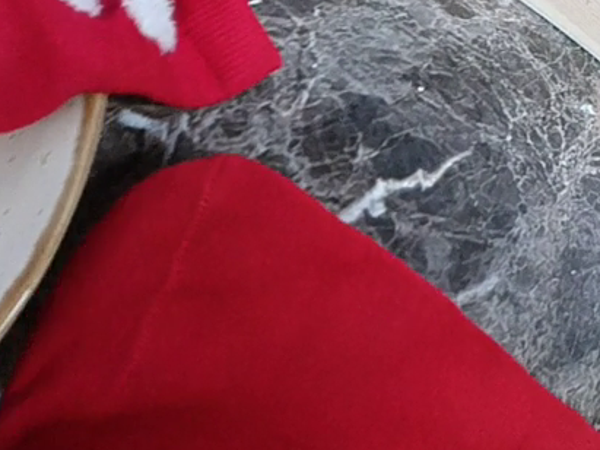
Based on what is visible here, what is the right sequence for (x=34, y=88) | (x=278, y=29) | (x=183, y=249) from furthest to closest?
(x=278, y=29) > (x=183, y=249) > (x=34, y=88)

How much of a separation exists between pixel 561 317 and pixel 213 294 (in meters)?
0.105

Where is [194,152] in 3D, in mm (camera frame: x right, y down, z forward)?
(-23, -16, 107)

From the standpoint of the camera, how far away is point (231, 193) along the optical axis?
10.0 cm

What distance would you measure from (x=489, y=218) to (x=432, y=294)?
0.115 ft

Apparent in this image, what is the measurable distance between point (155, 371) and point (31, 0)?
0.224 ft

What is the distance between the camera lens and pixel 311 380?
9.6 centimetres

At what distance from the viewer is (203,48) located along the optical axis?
0.107 meters

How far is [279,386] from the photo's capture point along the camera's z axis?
9.3cm

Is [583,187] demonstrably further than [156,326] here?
Yes

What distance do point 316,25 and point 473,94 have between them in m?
0.051

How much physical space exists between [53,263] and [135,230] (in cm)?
1.9

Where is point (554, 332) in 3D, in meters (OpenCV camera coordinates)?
(0.075, 0.031, 0.133)

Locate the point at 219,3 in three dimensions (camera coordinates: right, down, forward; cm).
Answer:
(-1.8, -5.1, 10.6)

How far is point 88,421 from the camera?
7.9 cm

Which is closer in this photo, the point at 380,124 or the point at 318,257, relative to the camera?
the point at 318,257

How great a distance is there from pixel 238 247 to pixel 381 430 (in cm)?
4.9

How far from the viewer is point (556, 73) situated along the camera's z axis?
0.161 metres

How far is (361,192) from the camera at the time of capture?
0.119 metres

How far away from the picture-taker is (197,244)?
0.096m

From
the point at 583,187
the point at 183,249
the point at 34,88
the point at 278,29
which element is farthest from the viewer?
the point at 583,187

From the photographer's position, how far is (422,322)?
0.358ft

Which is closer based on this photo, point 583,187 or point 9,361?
point 9,361
